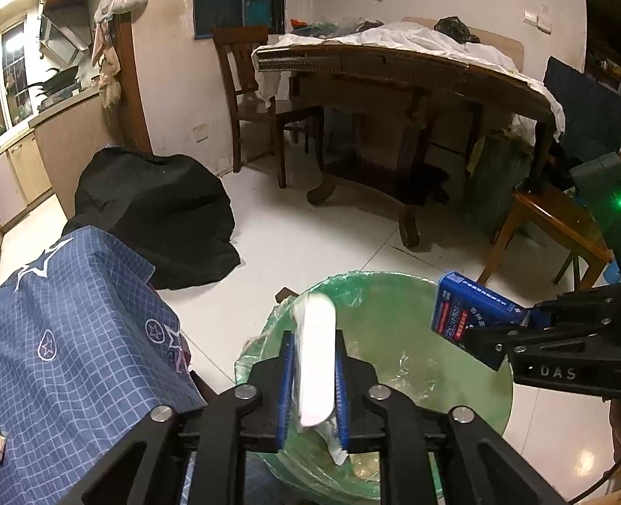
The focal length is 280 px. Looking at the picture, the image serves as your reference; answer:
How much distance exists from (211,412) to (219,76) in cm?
170.6

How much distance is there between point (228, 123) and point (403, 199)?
114.6 cm

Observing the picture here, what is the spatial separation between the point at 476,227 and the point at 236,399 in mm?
1440

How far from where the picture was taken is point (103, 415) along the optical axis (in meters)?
0.142

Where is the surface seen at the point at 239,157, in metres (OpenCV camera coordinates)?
(-0.442, -0.602, 1.623)

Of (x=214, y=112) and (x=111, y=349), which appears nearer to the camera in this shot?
(x=111, y=349)

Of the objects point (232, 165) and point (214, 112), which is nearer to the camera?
point (214, 112)

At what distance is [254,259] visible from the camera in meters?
1.058

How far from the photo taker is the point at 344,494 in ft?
0.439

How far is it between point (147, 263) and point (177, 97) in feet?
3.639

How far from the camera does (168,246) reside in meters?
0.944

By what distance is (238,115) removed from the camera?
1420 millimetres

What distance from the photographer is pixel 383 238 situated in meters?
1.131

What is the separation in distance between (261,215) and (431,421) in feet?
4.157

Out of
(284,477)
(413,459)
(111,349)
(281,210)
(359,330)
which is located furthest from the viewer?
(281,210)

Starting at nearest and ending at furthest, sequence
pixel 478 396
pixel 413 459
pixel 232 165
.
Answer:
pixel 413 459 < pixel 478 396 < pixel 232 165

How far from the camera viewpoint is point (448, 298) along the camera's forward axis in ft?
0.580

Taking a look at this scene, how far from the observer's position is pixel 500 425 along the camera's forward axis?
6.47 inches

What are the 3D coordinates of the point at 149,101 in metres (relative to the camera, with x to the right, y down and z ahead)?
(-0.788, -0.751, 1.037)

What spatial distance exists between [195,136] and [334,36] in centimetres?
106.9

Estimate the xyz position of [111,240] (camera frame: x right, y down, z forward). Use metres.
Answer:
(-0.334, -0.026, 0.377)

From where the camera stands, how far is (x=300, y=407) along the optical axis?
8.3cm

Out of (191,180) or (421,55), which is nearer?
(421,55)
